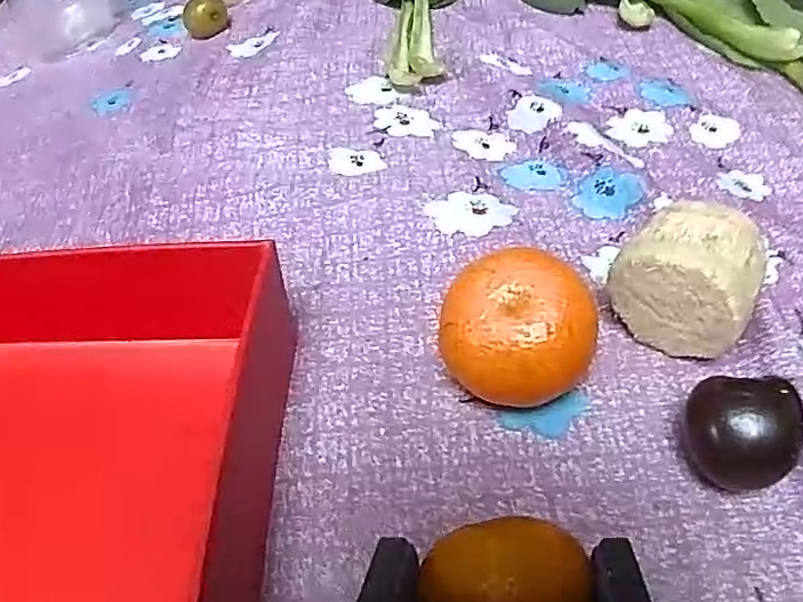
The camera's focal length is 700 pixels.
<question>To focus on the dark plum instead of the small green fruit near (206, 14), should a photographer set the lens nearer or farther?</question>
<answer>Nearer</answer>
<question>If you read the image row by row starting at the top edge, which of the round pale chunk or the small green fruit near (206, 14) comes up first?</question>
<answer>The small green fruit</answer>
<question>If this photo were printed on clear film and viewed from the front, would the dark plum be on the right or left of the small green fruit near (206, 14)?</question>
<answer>Right</answer>
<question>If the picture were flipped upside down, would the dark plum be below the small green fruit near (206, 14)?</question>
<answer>No</answer>
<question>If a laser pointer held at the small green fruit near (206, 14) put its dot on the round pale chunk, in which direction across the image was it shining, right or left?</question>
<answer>Right</answer>
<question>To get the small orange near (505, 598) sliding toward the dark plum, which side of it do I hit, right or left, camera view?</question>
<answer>Left</answer>
